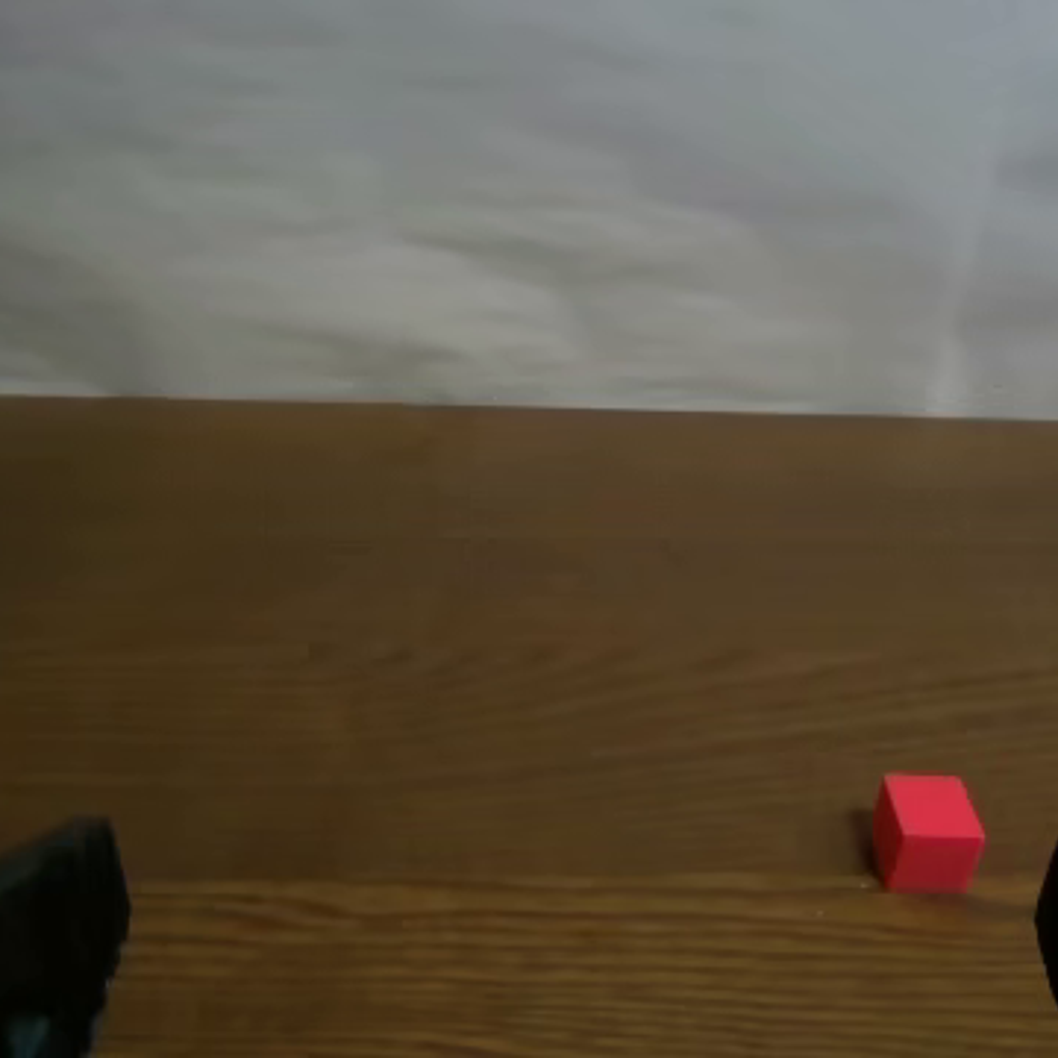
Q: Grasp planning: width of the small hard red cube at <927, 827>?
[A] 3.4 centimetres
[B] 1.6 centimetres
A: A
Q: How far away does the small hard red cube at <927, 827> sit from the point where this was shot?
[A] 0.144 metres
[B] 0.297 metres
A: B
